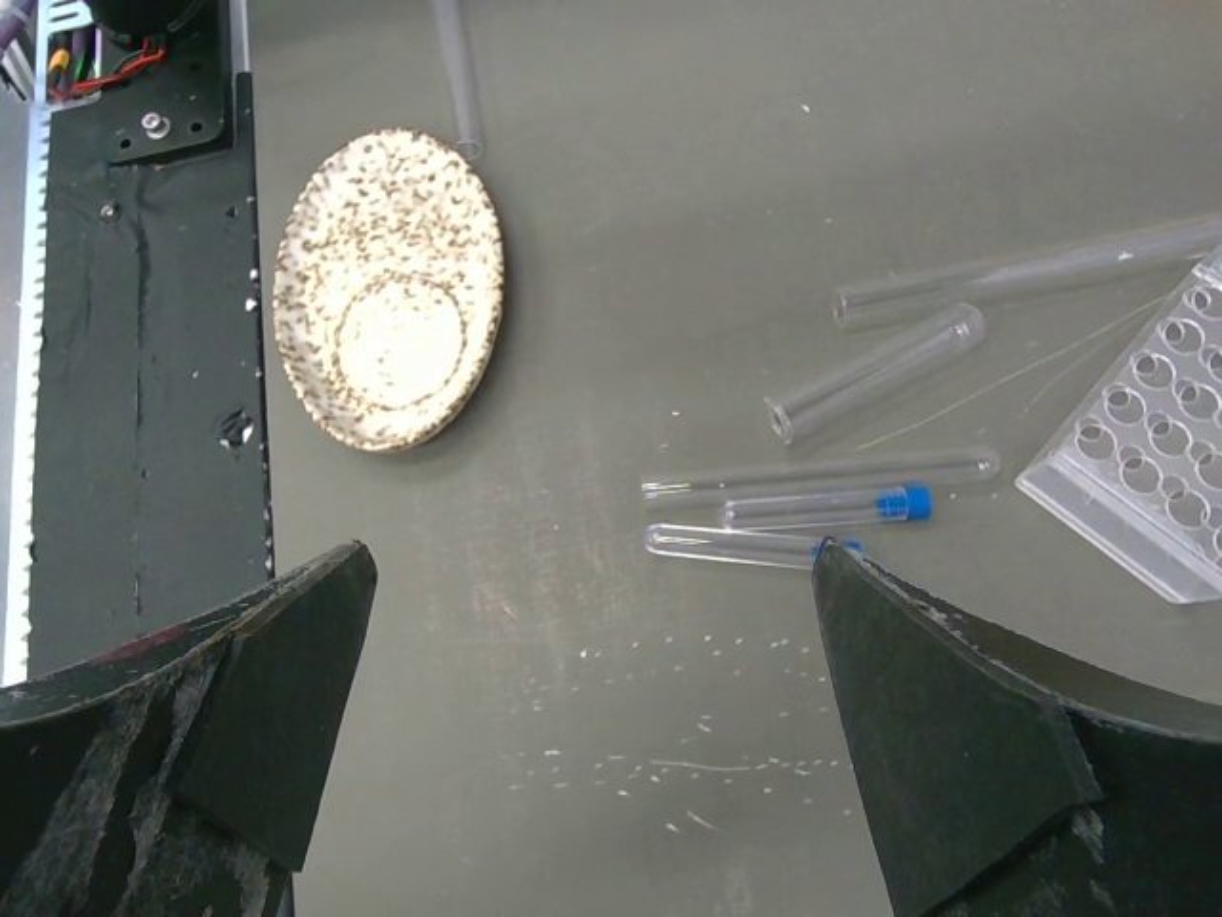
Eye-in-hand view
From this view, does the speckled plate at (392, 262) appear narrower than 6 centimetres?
no
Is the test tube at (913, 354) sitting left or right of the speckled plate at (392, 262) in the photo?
right
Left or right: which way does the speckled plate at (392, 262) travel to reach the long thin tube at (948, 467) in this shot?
right
